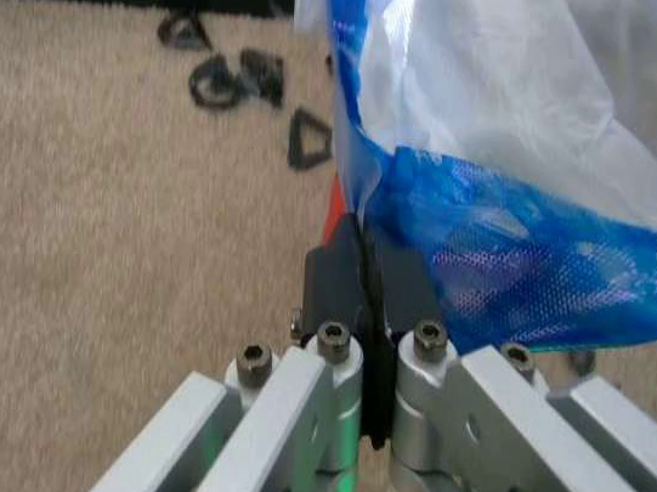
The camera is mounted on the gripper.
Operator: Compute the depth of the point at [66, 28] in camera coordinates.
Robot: Approx. 45.5 centimeters.
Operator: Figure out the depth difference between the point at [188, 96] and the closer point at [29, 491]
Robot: Approx. 16.3 centimeters.
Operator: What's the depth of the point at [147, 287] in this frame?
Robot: Approx. 37.3 centimeters.
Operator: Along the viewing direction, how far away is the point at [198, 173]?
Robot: Approx. 42.9 centimeters.
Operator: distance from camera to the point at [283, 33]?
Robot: Approx. 52.4 centimeters.
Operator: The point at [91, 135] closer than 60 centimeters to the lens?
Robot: Yes.
